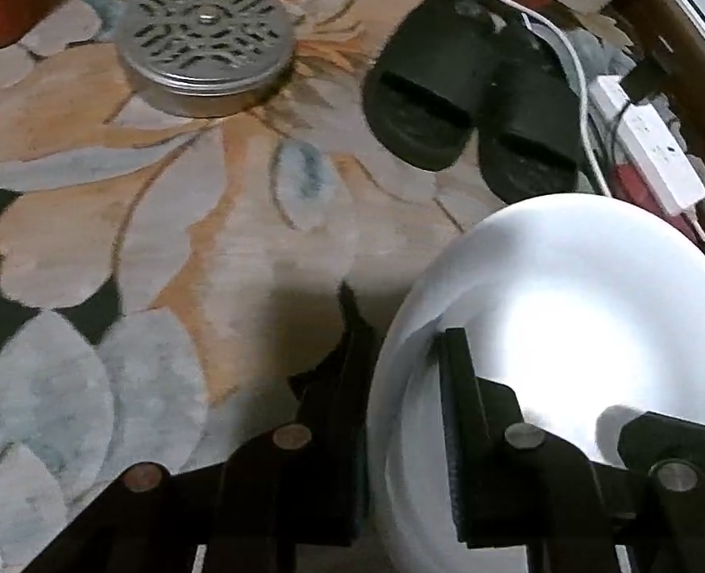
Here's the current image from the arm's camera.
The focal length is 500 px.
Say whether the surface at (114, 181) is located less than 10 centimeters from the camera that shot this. No
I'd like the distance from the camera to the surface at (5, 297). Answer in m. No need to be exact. 0.25 meters
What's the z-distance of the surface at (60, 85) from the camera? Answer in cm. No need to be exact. 30 centimeters
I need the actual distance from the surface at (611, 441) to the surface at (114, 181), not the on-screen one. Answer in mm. 310 millimeters
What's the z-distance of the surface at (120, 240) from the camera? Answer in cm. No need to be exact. 29 centimeters
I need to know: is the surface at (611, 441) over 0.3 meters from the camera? No
